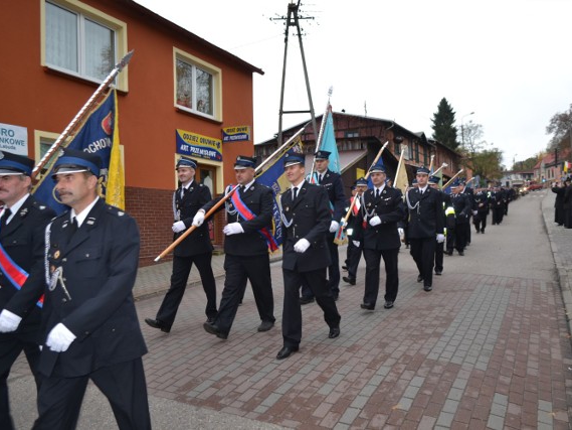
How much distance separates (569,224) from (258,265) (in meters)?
17.3

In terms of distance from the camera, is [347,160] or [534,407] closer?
[534,407]

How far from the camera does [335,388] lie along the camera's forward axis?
384 cm

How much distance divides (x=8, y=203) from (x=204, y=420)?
2088 millimetres

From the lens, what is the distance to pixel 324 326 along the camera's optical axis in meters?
5.73

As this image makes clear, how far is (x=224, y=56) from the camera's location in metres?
14.0

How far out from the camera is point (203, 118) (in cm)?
1320

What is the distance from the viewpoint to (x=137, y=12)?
36.4ft

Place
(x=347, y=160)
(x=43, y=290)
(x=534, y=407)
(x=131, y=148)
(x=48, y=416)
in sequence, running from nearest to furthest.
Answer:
(x=48, y=416)
(x=43, y=290)
(x=534, y=407)
(x=131, y=148)
(x=347, y=160)

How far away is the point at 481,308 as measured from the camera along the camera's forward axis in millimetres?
6532

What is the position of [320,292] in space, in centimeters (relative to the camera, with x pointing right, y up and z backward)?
(38, -87, -495)

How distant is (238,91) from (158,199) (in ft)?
17.2

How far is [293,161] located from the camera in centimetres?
493

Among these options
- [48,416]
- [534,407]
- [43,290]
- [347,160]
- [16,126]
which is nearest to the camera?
[48,416]

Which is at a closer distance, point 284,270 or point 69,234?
point 69,234

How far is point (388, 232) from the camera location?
6438mm

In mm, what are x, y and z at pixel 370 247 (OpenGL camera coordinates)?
(1231, -468, -6408)

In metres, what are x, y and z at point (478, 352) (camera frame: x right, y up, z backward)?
(2.05, -1.47, -4.66)

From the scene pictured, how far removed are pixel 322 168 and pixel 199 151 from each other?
265 inches

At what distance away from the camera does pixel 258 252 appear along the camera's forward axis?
5.26 m

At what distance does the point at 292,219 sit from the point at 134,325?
2604 millimetres

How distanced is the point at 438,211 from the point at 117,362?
700 cm
